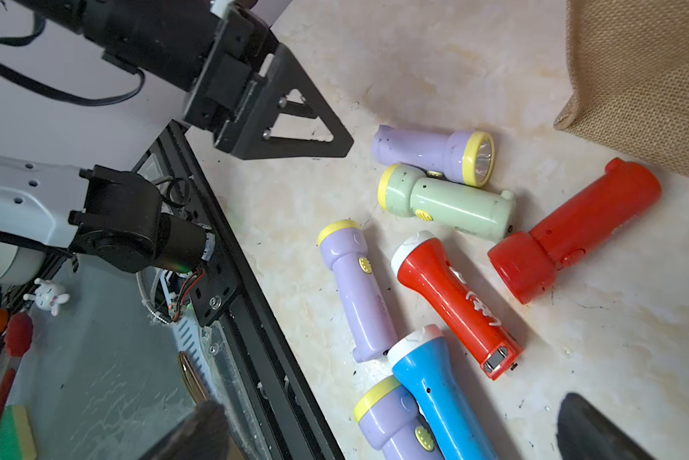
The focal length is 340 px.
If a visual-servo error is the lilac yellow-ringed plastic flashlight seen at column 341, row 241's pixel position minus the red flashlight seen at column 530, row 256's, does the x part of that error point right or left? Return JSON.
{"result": "left"}

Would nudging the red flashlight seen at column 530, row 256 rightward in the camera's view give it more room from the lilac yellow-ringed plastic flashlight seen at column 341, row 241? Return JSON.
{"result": "yes"}

